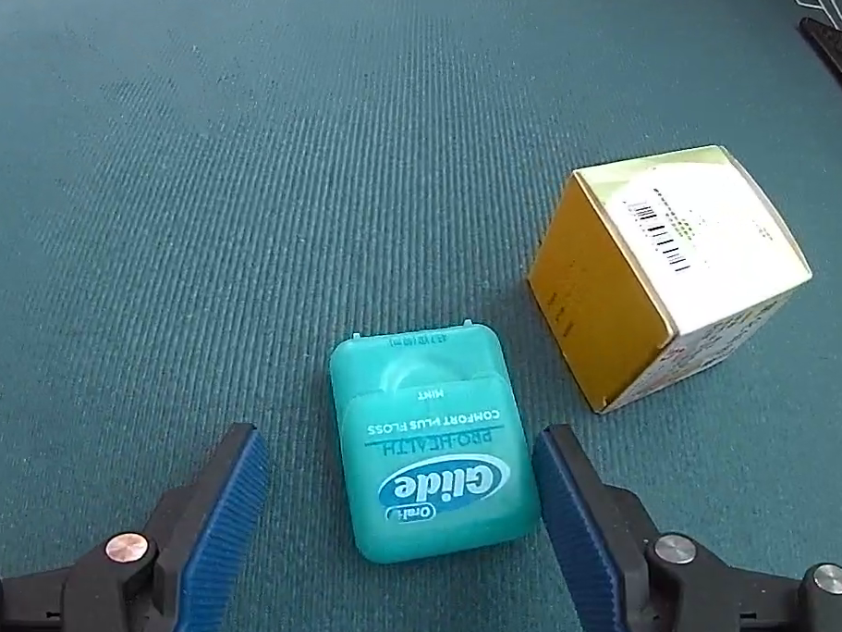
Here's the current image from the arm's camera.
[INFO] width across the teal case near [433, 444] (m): 0.038
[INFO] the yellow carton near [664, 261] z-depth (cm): 10.7
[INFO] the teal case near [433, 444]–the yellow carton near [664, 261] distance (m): 0.060
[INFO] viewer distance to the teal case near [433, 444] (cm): 11.2
